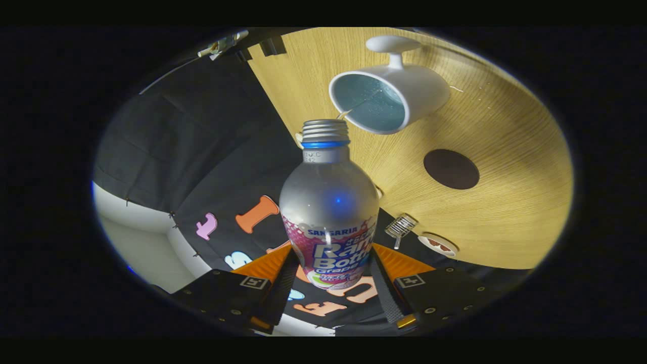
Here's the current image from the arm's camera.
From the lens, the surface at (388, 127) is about 0.095 metres away.
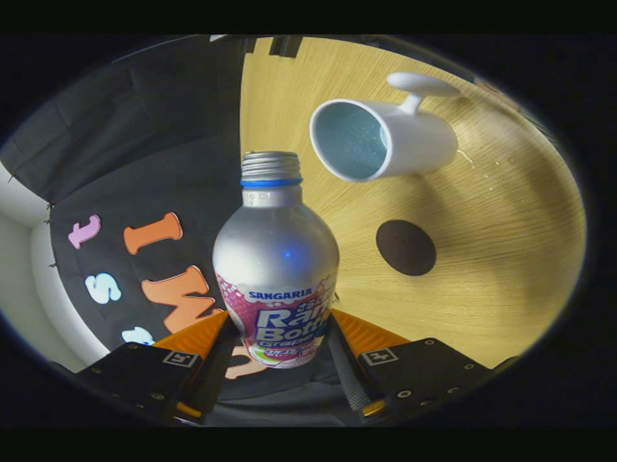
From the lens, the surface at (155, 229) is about 0.551 metres away.
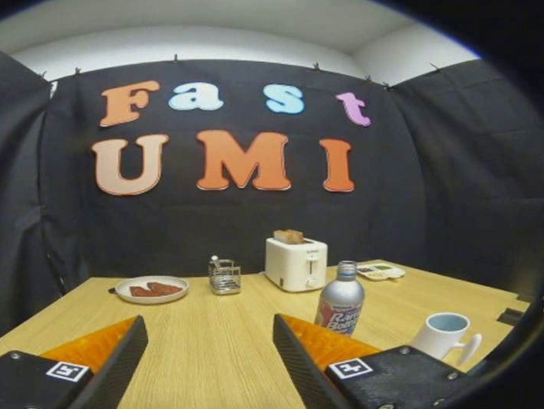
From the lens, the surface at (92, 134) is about 0.719 metres away.
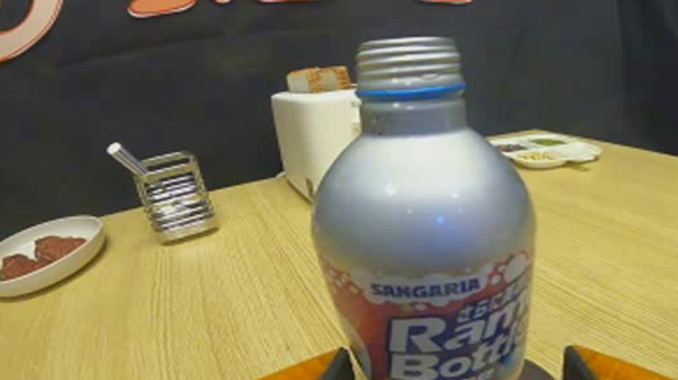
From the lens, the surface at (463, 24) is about 0.650 metres away.
